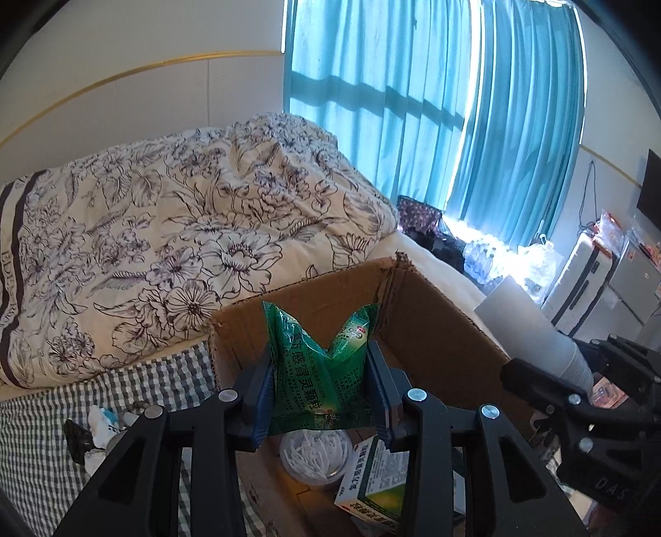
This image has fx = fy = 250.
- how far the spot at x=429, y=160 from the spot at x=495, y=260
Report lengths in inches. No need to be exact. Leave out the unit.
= 35
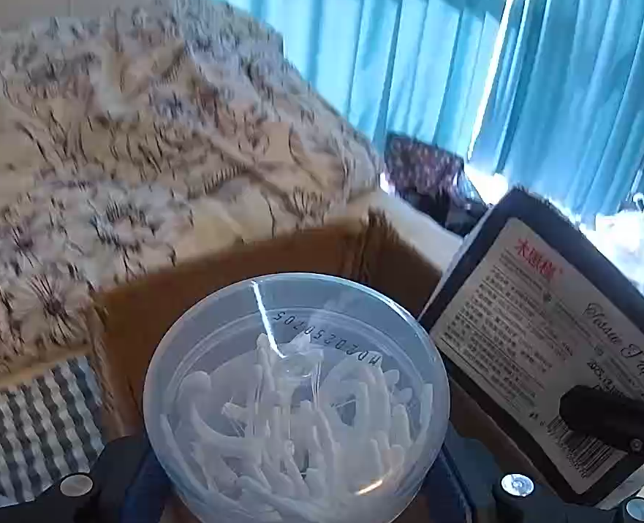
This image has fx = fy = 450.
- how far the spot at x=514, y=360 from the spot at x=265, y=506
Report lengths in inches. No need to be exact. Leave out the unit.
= 5
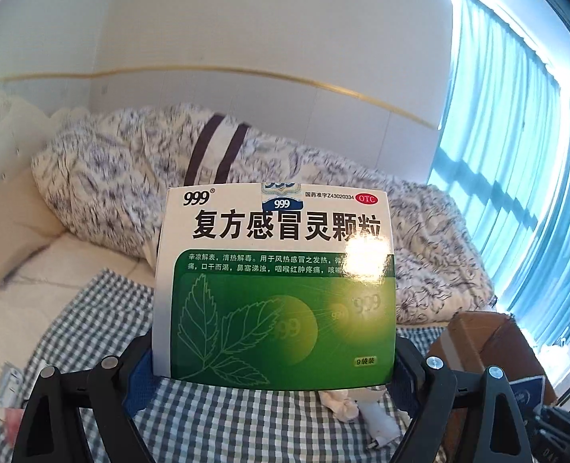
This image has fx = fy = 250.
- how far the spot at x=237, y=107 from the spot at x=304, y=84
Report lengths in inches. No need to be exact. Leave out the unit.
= 14
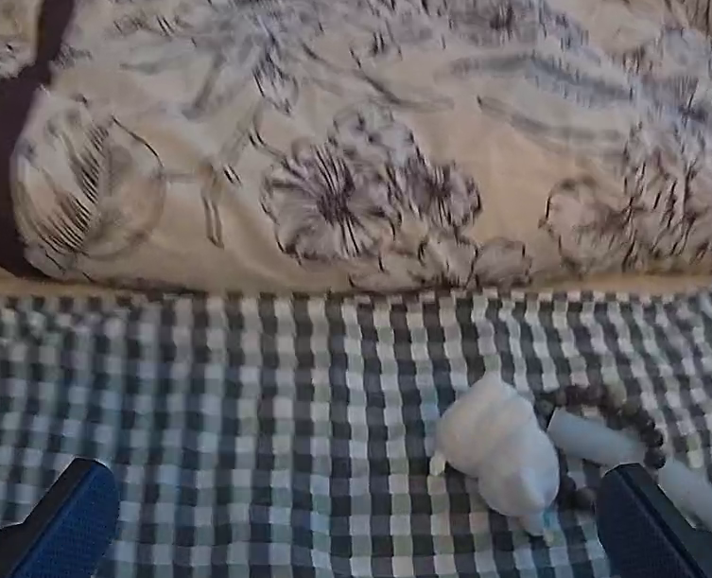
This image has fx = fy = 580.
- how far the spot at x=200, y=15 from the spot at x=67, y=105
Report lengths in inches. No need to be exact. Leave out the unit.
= 6
